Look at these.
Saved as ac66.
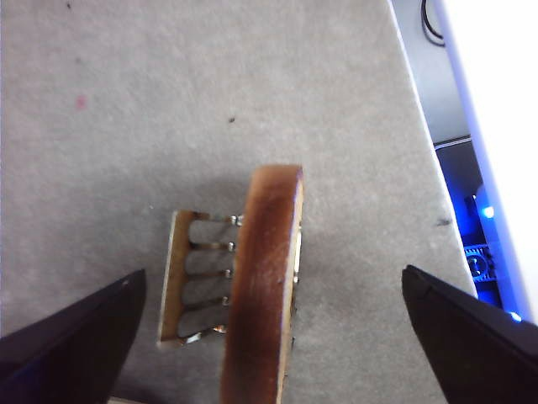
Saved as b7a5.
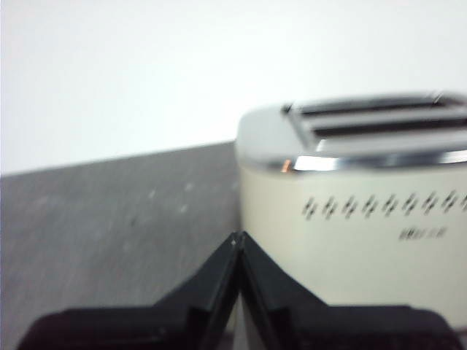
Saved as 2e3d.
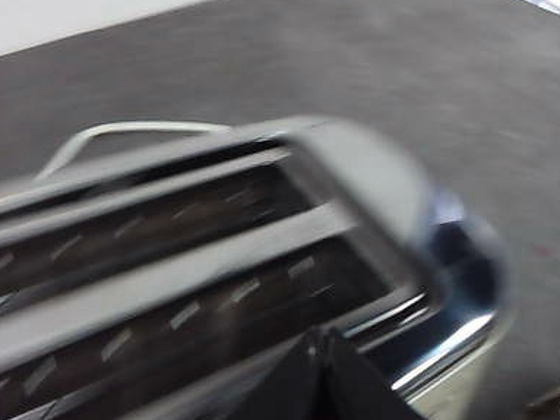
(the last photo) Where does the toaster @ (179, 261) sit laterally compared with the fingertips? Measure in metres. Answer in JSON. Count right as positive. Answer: {"right_m": -0.052}
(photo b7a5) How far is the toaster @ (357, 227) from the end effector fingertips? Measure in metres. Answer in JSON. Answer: {"result_m": 0.125}
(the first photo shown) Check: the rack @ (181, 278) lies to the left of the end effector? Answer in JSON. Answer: {"result": true}
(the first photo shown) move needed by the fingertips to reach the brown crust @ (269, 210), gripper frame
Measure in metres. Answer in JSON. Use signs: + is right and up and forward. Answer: {"right_m": -0.002, "up_m": 0.023, "forward_m": 0.008}
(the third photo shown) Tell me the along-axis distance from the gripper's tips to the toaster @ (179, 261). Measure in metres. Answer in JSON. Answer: {"result_m": 0.107}
